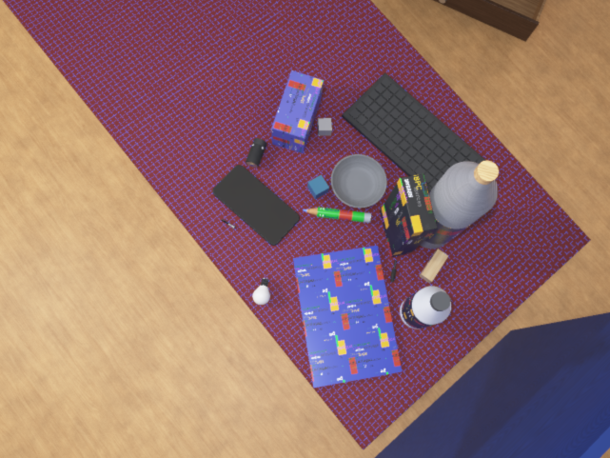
Query: camera to the block near (x=433, y=266) distance pls
Result: It's about 1037 mm away.
Query: What's the camera depth reading for the box near (x=407, y=215)?
Result: 887 mm or so.
Query: How far from the camera would you say the marker near (x=340, y=214) is?
Result: Somewhere near 1055 mm.
Query: Let me know the depth of the cube near (x=324, y=127).
Result: Roughly 1089 mm from the viewpoint.
Query: I'm checking: pixel (x=364, y=272) further than 700 mm from the camera? Yes or no?
Result: yes
Query: Is the camera more than 2000 mm away from pixel (x=492, y=249)? Yes or no?
Result: no
Query: Is pixel (x=313, y=129) at less than 2000 mm from the camera? Yes or no?
Result: yes
